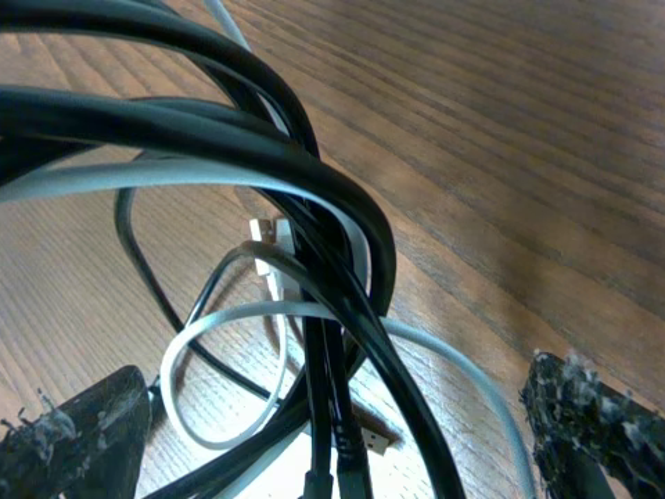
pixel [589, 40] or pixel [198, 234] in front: pixel [589, 40]
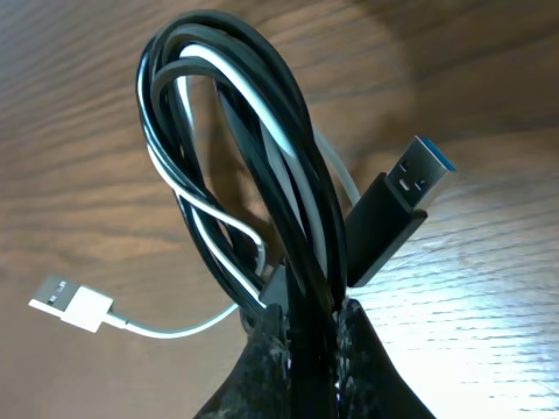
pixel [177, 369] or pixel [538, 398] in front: pixel [538, 398]
